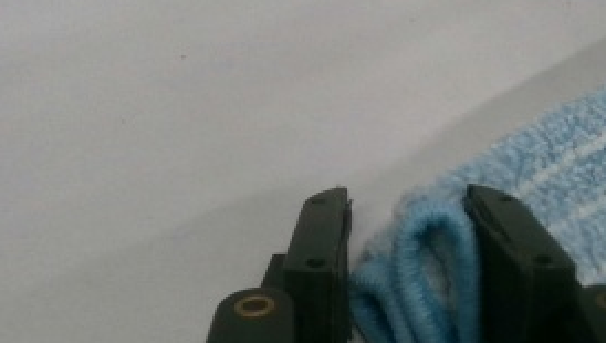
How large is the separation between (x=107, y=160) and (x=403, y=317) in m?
0.076

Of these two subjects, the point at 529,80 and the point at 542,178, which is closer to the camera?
the point at 542,178

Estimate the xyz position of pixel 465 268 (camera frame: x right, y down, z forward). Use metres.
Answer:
(0.028, 0.017, 0.080)

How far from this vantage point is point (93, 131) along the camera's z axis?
119 millimetres

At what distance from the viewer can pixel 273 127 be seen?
125 millimetres

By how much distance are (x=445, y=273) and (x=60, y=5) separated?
0.118m

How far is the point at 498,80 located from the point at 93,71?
110mm

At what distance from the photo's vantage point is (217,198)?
0.377ft

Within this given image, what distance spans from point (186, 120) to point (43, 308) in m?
0.052

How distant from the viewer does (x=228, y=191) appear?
0.380 feet

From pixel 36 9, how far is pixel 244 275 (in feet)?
0.288

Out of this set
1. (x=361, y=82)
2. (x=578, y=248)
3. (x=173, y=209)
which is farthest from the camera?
(x=361, y=82)

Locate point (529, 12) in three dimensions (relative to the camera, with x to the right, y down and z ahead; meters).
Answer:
(0.074, -0.052, 0.153)

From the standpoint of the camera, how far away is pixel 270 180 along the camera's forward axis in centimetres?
11.8

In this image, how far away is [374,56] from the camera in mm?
138

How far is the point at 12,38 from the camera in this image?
12.8 centimetres

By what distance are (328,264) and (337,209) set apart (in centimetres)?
2.0

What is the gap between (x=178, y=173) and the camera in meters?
0.117

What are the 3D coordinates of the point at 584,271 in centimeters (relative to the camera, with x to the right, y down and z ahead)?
(5.8, 2.0, 9.1)

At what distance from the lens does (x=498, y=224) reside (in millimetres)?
76

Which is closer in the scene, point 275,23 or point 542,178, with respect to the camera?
point 542,178

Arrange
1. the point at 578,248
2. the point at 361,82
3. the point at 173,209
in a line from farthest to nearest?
the point at 361,82 → the point at 173,209 → the point at 578,248

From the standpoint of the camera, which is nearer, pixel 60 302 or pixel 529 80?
pixel 60 302
